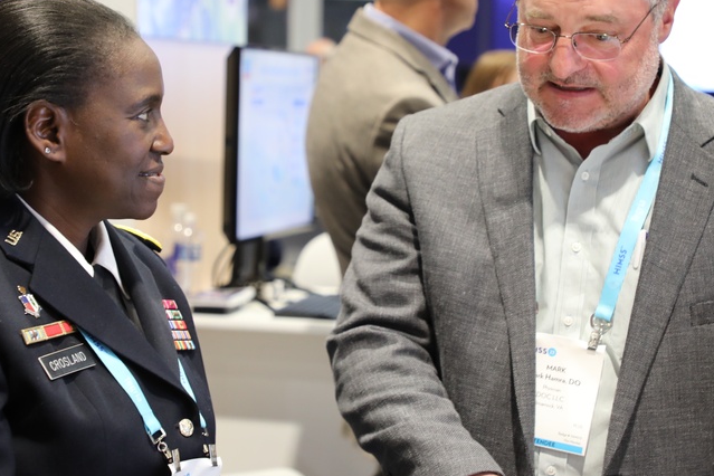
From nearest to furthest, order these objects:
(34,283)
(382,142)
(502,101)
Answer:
(34,283)
(502,101)
(382,142)

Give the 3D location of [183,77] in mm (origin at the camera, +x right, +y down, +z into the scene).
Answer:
(-508, -471, 3237)

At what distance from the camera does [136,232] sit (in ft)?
6.00

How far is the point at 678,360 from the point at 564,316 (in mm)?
164

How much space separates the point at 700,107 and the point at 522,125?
0.26m

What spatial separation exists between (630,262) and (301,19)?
795 centimetres

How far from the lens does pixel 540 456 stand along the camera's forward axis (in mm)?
1571

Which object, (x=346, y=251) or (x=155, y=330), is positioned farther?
(x=346, y=251)

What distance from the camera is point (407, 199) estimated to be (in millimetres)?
1686

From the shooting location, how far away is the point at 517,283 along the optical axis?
158cm

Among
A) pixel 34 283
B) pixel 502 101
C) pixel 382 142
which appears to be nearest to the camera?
pixel 34 283

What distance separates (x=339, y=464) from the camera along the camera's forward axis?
3150 mm

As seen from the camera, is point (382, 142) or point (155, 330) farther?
point (382, 142)

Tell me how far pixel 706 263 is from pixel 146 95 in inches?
31.8

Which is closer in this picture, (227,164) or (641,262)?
(641,262)

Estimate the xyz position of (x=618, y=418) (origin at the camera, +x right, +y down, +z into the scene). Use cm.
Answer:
(35, 24, 151)

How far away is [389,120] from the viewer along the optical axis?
9.02 feet

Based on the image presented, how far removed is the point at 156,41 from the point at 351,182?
26.5 inches

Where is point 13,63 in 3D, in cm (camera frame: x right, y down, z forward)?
(-44, -23, 141)

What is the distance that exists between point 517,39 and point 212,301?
1619 mm

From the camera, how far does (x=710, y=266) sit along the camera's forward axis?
155 cm

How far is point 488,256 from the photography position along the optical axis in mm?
1604

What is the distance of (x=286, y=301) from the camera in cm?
332
